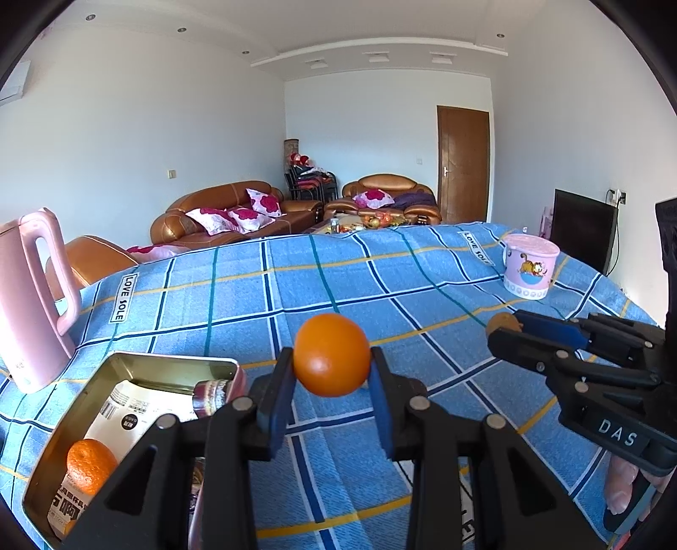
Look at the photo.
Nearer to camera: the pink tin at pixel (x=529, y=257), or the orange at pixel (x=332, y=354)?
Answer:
the orange
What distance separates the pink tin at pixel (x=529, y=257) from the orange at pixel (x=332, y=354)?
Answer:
35.8 centimeters
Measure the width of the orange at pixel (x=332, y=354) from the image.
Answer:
3.3 centimeters
